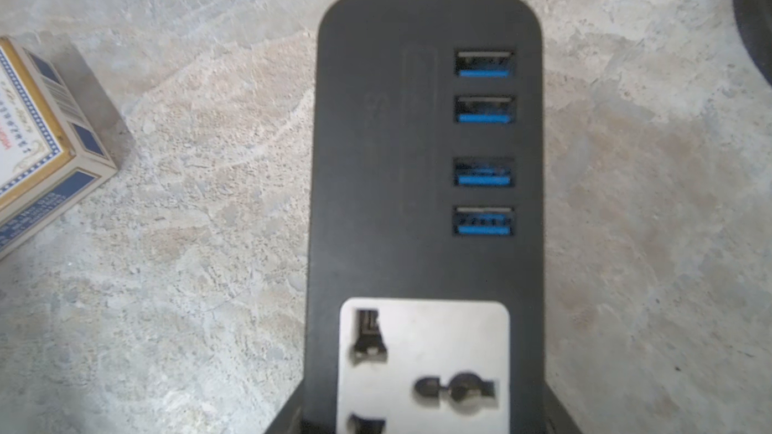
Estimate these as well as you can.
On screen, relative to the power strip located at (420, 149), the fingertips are lower.
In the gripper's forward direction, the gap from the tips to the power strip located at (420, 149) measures 0.005 metres.
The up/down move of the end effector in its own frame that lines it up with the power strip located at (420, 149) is 0.060 metres up.
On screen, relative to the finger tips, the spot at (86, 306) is higher.
